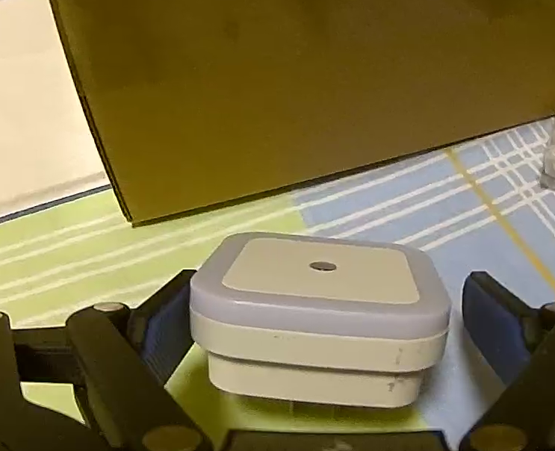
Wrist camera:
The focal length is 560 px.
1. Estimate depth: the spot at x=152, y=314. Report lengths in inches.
Roughly 4.5 inches.
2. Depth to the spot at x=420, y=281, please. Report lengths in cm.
The camera is 12.9 centimetres from the spot at x=420, y=281.
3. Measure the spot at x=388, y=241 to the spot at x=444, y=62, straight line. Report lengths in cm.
About 6.7 centimetres apart.
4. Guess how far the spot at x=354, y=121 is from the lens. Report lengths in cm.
19.1 centimetres.
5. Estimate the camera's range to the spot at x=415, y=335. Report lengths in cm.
Maybe 11.6 centimetres.
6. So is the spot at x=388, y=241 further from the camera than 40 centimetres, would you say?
nope
